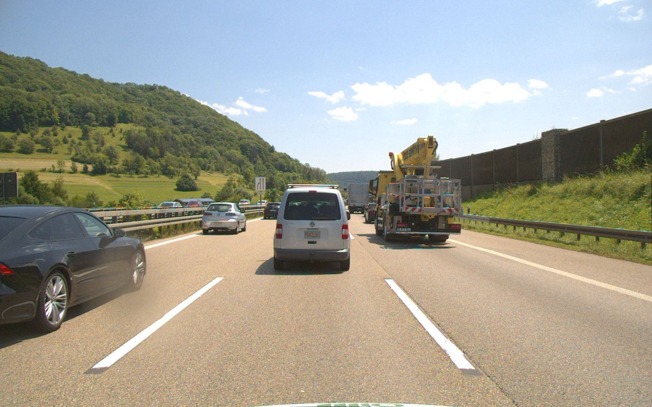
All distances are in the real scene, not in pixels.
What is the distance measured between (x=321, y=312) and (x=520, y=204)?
30281 millimetres

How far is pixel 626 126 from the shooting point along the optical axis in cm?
2834

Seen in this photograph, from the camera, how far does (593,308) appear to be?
7.95 meters

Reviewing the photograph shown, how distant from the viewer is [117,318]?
722cm

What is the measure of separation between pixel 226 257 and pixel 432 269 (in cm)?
572

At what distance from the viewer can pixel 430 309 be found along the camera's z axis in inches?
305

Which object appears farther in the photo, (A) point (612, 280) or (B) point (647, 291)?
(A) point (612, 280)

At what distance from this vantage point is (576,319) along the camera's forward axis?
7.10 meters

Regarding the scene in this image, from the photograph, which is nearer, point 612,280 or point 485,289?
point 485,289

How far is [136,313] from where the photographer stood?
24.4 ft

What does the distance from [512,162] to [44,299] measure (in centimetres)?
4192

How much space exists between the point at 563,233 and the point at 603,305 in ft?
44.2

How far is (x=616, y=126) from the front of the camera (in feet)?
95.8

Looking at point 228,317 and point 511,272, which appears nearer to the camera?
point 228,317

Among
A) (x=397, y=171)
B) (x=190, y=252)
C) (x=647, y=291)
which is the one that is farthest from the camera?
(x=397, y=171)

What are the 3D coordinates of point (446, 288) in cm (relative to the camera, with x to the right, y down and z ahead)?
(205, 151, 982)

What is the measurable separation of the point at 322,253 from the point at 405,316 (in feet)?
14.3

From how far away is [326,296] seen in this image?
8905 millimetres

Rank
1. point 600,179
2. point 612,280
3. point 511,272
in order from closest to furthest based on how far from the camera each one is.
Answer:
point 612,280, point 511,272, point 600,179

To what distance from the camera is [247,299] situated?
8.65 m

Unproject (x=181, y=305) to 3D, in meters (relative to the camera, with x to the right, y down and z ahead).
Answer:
(-2.20, 1.47, 8.02)

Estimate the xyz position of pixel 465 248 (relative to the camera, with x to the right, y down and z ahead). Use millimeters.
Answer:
(4518, 1532, 18441)

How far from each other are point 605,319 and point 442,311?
2.10m
